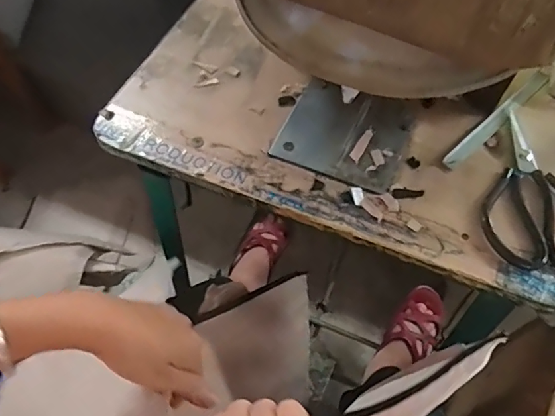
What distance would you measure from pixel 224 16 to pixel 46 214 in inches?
34.21

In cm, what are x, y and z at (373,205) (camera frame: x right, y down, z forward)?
(9.0, -0.3, 42.5)

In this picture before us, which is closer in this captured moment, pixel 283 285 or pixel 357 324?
pixel 283 285

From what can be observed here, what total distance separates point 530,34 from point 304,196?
0.796ft

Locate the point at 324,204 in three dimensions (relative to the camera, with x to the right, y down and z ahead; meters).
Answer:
(0.044, -0.003, 0.427)

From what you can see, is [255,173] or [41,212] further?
[41,212]

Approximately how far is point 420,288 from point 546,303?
557 millimetres

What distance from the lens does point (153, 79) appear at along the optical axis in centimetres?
50.1

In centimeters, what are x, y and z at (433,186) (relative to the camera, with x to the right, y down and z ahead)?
(15.1, -2.1, 43.5)

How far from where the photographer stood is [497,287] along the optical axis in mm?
385

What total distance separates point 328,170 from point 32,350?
0.281 meters

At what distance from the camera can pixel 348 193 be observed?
1.424 feet

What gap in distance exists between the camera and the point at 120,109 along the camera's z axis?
477 millimetres

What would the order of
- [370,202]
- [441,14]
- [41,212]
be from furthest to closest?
[41,212] → [370,202] → [441,14]

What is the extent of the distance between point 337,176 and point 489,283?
0.548ft

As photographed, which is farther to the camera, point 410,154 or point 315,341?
point 315,341

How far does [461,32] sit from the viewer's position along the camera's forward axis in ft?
0.785

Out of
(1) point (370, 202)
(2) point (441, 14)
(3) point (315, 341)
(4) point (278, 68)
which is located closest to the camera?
(2) point (441, 14)

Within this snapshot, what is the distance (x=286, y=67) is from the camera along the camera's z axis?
504 millimetres

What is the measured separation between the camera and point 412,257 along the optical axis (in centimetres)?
40.5

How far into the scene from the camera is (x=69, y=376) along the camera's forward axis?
0.505m

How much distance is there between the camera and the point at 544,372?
1.730ft

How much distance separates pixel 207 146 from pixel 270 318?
24.1 cm
